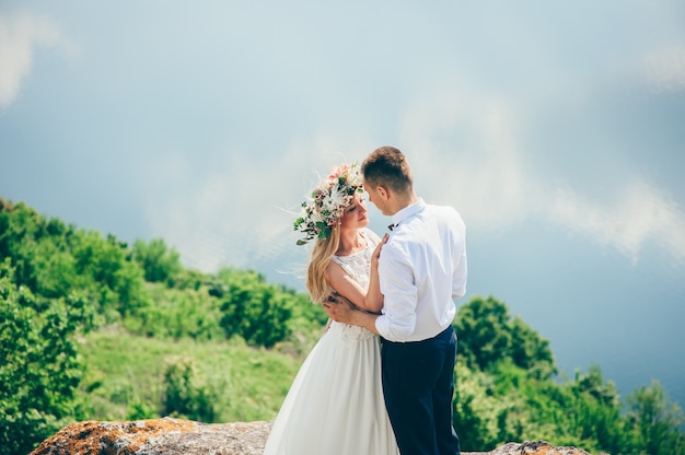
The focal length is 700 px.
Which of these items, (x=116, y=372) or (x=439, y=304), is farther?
(x=116, y=372)

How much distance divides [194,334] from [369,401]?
60936mm

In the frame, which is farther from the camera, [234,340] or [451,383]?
[234,340]

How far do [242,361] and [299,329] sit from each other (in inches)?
371

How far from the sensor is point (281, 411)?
226 inches

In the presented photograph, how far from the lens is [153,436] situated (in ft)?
18.6

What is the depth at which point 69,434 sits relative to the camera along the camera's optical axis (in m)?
5.71

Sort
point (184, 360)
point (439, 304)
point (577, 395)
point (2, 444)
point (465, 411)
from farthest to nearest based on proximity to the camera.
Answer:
1. point (577, 395)
2. point (184, 360)
3. point (465, 411)
4. point (2, 444)
5. point (439, 304)

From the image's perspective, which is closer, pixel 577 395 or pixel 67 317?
pixel 67 317

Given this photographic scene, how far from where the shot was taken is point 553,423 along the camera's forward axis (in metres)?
46.0

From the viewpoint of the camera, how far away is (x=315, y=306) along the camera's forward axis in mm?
70625

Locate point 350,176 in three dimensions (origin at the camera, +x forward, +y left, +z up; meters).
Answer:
(5.38, -0.06, 0.39)

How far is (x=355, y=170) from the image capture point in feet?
17.9

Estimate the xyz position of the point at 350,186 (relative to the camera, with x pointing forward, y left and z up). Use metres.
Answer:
(5.35, -0.06, 0.31)

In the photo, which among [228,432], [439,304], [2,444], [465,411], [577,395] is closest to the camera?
[439,304]

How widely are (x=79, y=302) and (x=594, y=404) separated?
39070 mm

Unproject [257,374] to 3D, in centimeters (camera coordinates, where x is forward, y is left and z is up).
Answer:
(5678, 684, -1188)

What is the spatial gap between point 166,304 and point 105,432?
65420 mm

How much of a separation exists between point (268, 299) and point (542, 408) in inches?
1139

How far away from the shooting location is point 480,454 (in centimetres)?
587

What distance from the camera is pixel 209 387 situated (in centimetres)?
4412

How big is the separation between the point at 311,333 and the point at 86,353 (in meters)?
25.8

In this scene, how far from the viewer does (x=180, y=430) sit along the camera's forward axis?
19.2 feet
